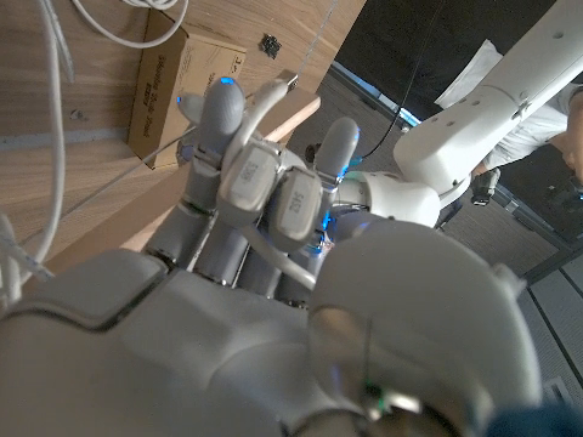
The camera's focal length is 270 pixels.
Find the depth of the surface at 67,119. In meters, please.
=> Around 0.341 m
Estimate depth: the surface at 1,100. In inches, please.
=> Around 10.7 in
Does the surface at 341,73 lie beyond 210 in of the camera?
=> No
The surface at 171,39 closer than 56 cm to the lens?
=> Yes
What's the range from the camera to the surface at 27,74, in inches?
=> Around 10.9 in
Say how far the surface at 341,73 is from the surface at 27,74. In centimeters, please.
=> Around 221.6 cm
